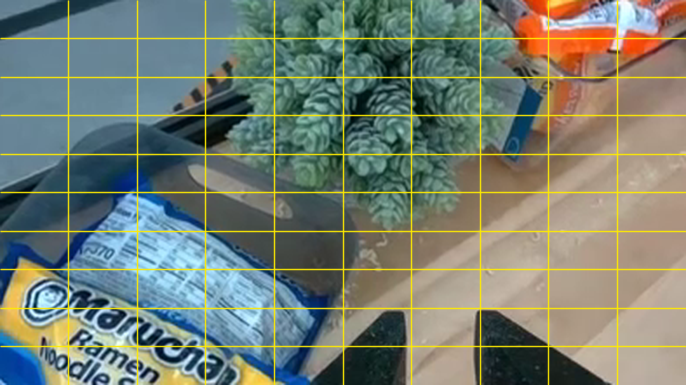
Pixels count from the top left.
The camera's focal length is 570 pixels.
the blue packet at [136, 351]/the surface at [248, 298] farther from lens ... the surface at [248, 298]
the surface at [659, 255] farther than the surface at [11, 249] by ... 108 mm
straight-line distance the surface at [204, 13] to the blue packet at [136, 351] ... 1651 mm
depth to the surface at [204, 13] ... 1738 mm
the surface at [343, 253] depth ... 290 mm
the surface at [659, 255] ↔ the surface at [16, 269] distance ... 370 mm
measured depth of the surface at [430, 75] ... 259 mm
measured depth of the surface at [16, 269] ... 248 mm
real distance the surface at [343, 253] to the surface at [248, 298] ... 53 mm
